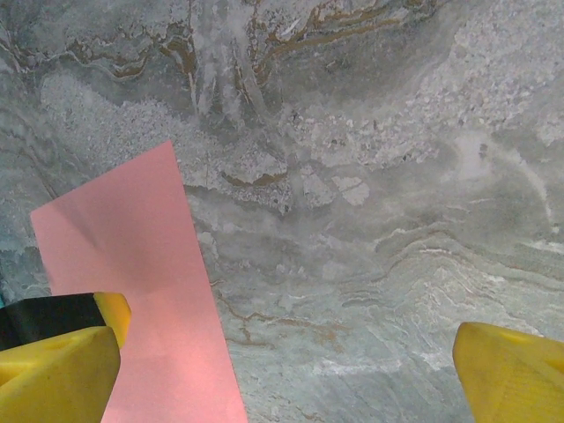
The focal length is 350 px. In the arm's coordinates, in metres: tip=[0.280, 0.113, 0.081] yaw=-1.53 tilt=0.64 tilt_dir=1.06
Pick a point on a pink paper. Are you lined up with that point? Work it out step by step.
Pink paper: pixel (120, 233)
Spot straight below the gripper: (368, 276)
Gap right in the image ~ -0.175 m
Gap up in the image ~ 0.004 m
Image right, in the arm's axes = (cos(yaw), sin(yaw)) = (cos(-1.53), sin(-1.53)) = (0.041, -0.999)
Image up, in the arm's axes = (-sin(yaw), cos(yaw)) = (0.999, 0.041)
Move = gap right * image right + gap up * image up = -0.175 * (0.041, -0.999) + 0.004 * (0.999, 0.041) = (-0.003, 0.175) m
Target = tip + move = (0.280, 0.113) + (-0.003, 0.175) = (0.277, 0.288) m
Distance to move = sqrt((-0.003)**2 + 0.175**2) = 0.175 m
Lined up (within 0.02 m)? 0.175 >= 0.02, so no
